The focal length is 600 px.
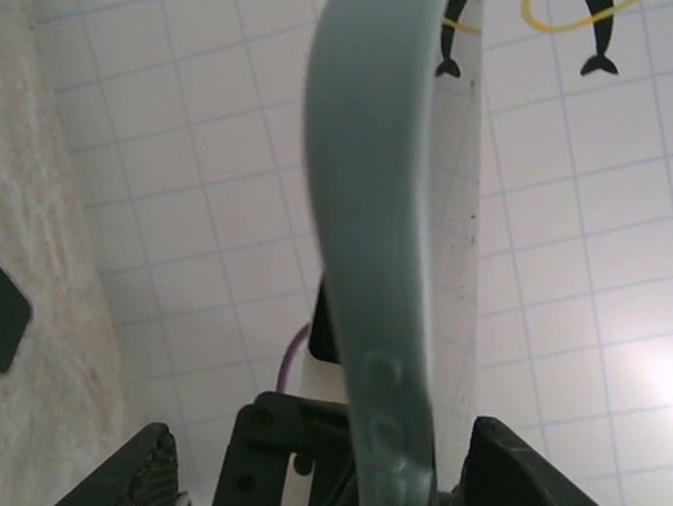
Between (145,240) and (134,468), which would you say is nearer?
(134,468)

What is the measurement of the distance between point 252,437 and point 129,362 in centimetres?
55.0

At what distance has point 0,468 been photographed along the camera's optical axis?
427 mm

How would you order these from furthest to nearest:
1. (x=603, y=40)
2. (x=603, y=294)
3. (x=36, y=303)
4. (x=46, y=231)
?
(x=603, y=294) → (x=603, y=40) → (x=46, y=231) → (x=36, y=303)

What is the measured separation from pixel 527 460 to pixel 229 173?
24.78 inches

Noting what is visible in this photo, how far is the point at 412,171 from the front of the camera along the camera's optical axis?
69mm

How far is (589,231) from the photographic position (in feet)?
2.197

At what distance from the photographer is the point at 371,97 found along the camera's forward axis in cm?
6.7

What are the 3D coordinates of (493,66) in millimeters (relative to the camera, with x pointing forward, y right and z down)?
(644, 168, -198)

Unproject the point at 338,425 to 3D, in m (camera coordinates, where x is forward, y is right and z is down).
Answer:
(0.213, 0.001, 0.060)

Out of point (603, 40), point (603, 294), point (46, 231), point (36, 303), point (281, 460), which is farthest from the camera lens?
point (603, 294)

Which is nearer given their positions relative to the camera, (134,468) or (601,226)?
(134,468)

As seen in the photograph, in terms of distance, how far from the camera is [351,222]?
7.3 cm

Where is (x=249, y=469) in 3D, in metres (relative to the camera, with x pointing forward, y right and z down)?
(0.221, -0.032, 0.080)

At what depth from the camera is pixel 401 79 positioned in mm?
66

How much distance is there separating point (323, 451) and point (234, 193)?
50.2cm

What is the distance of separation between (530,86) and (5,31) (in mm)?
524

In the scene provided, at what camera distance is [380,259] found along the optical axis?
0.074 meters

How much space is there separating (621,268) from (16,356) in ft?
1.997

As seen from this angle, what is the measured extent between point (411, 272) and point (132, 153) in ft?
2.172

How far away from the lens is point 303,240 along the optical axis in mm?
687

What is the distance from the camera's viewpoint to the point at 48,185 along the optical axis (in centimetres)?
56.0
